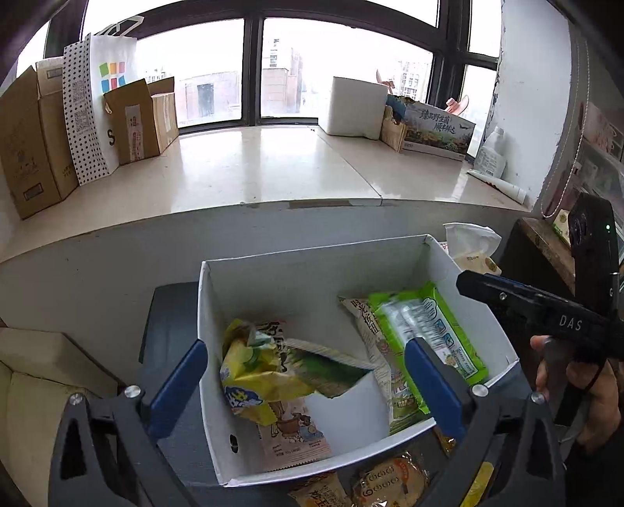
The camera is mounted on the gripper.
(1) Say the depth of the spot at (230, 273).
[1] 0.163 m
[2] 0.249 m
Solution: 2
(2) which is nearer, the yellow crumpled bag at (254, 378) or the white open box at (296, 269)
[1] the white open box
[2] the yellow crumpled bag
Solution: 2
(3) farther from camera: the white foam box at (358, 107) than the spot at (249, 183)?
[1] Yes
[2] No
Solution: 1
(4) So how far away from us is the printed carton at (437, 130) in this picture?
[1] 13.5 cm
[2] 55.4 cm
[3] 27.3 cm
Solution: 2
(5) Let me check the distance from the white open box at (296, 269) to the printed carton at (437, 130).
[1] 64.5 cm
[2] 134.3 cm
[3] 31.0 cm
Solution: 1
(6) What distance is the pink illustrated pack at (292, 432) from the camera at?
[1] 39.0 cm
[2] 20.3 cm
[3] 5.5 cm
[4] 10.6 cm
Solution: 2
